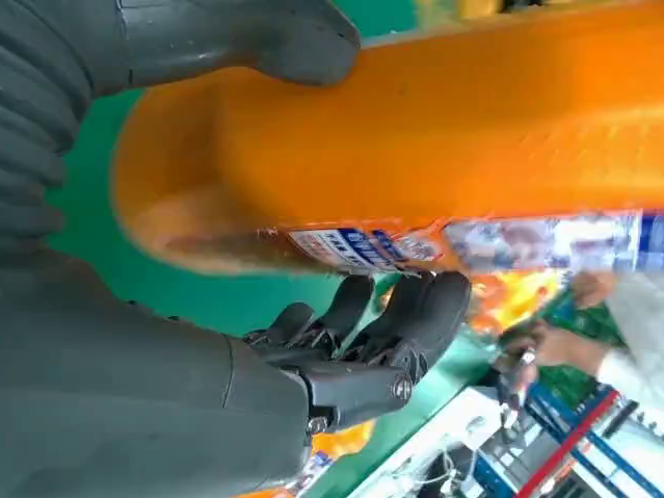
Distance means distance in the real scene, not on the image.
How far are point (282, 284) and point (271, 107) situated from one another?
8.40 inches

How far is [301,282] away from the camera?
1.124ft

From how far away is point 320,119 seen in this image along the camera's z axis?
12.6 cm

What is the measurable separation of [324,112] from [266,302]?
0.228 m

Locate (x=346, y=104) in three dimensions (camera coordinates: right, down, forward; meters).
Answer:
(0.004, -0.039, 0.123)

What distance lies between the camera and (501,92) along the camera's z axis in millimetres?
105

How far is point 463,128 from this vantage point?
10.9cm

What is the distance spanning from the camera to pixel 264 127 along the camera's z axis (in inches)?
5.22

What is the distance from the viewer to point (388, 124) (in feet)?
0.384

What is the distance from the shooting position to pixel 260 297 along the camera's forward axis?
12.94 inches

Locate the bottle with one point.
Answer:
(511, 136)

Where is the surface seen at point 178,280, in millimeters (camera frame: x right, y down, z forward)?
(-93, 19, 282)

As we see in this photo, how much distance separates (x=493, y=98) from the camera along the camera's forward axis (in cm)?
10.6
